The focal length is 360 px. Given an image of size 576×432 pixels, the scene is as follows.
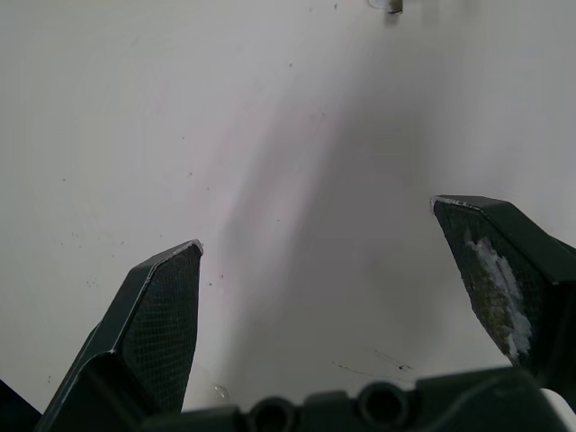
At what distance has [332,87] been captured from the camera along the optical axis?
0.482ft

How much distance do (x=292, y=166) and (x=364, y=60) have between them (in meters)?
0.053

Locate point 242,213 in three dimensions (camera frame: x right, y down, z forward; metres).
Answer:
(-0.017, -0.001, 0.146)

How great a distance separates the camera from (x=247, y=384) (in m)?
0.127

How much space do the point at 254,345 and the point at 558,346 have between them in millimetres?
94

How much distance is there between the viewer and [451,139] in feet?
0.413

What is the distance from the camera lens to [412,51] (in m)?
0.139

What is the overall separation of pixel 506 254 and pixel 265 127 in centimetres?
10.7

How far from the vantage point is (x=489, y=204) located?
78 millimetres

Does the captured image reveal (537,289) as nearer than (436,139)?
Yes

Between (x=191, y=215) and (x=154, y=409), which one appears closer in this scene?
(x=154, y=409)

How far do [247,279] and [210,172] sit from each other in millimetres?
49

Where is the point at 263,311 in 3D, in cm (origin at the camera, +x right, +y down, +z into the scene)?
(-0.8, 3.6, 13.3)

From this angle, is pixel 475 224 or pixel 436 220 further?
pixel 436 220

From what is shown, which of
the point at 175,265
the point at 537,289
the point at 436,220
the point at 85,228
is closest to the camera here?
the point at 537,289

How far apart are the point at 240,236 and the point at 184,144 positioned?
5.1 cm

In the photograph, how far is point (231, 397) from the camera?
12.8 cm

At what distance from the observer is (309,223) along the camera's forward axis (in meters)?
0.137

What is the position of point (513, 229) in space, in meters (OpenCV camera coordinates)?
(0.045, 0.003, 0.069)

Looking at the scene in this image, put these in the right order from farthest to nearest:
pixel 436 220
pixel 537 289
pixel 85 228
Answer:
pixel 85 228 > pixel 436 220 > pixel 537 289

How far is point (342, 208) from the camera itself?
5.30 inches

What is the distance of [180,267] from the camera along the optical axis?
0.290 ft
